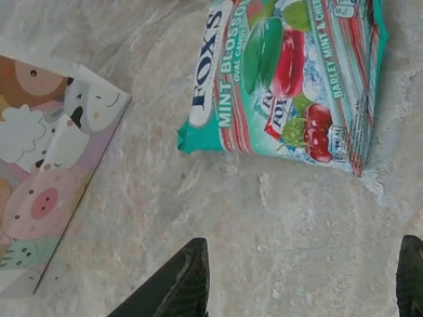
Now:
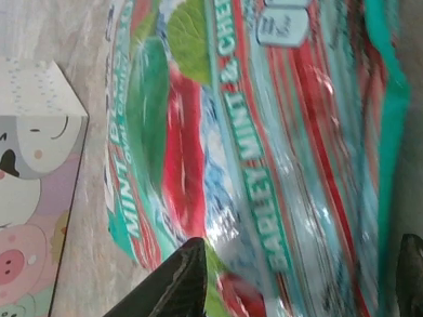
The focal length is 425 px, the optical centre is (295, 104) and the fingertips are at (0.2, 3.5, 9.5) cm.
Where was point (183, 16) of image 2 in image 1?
[294, 8]
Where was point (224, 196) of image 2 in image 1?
[315, 72]
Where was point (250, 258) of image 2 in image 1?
[324, 96]
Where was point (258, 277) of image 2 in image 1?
[327, 103]
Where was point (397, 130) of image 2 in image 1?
[381, 51]
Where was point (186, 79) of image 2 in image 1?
[296, 30]
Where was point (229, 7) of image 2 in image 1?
[320, 4]
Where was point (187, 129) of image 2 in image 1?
[296, 49]
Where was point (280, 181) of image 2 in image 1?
[340, 65]
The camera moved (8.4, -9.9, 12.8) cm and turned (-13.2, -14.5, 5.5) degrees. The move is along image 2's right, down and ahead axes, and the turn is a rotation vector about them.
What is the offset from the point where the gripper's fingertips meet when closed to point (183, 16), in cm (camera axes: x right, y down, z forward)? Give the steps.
In image 1: (294, 8)
Lens distortion: small
Corrected for the turn = (294, 8) rotated by (13.2, 14.5, -5.5) degrees = (393, -113)
Disparity in x = 393 - 183 = 210 px
Pixels from centre = 393 - 295 = 98 px
Depth = (focal length · move right - pixels from centre · move ahead) / disparity = (425 · 8.4 - 98 · 12.8) / 210 = (3570 - 1254.4) / 210 = 2315.6 / 210 = 11.0 cm
Right of the camera = (x - centre x) · depth / focal length = (183 - 295) · 11.0 / 425 = -2.9 cm
Down from the camera = (y - centre y) · depth / focal length = (16 - 104) · 11.0 / 425 = -2.3 cm
From the fingertips = (right, down, depth) - fingertips = (-2.9, -2.3, 11.0) - (0.2, 3.5, 9.5) = (-3.1, -5.8, 1.5) cm
Between the fingers? no
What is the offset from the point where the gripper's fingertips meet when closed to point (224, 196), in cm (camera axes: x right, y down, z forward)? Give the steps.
In image 1: (315, 72)
Lens distortion: small
Corrected for the turn = (315, 72) rotated by (13.2, 14.5, -5.5) degrees = (422, -42)
Disparity in y = -42 - 196 = -238 px
Pixels from centre = -42 - 104 = -146 px
Depth = (focal length · move down - pixels from centre · move ahead) / disparity = (425 · (-9.9) - (-146) · 12.8) / (-238) = (-4207.5 - (-1868.8)) / (-238) = -2338.7 / (-238) = 9.8 cm
Right of the camera = (x - centre x) · depth / focal length = (224 - 295) · 9.8 / 425 = -1.6 cm
Down from the camera = (y - centre y) · depth / focal length = (196 - 104) · 9.8 / 425 = 2.1 cm
From the fingertips = (right, down, depth) - fingertips = (-1.6, 2.1, 9.8) - (0.2, 3.5, 9.5) = (-1.8, -1.4, 0.3) cm
Between the fingers? maybe
